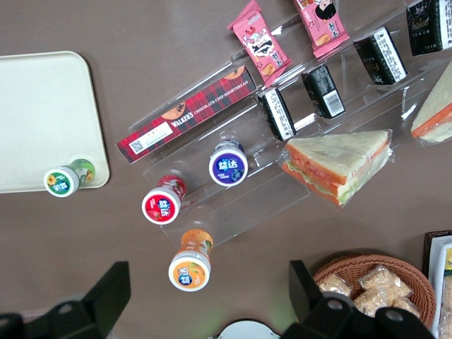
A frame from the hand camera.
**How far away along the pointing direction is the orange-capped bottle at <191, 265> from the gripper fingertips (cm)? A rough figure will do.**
Around 19cm forward.

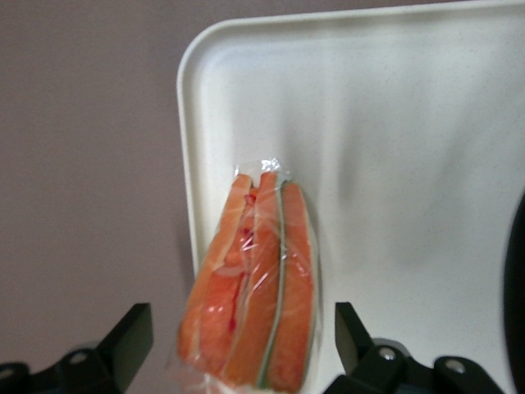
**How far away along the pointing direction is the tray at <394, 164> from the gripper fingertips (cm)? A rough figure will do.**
Around 3cm forward.

